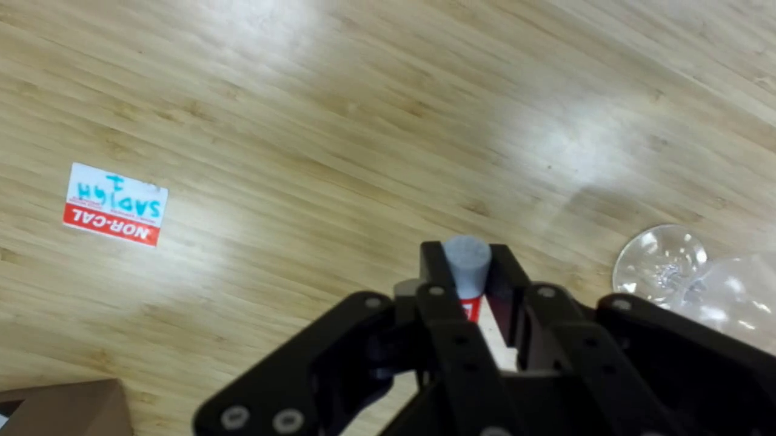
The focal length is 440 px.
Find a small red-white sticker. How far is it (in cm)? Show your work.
Pixel: (114, 206)
Opposite edges: (107, 235), (122, 175)
Size in the image = sqrt((122 - 107)^2 + (235 - 175)^2) = 62 px
Real size: about 3.7 cm
Distance = focal length * real size / size in the image = 440 * 3.7 / 62 = 26.3 cm
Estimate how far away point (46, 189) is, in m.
0.24
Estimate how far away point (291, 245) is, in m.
0.27
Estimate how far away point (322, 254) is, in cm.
27.6
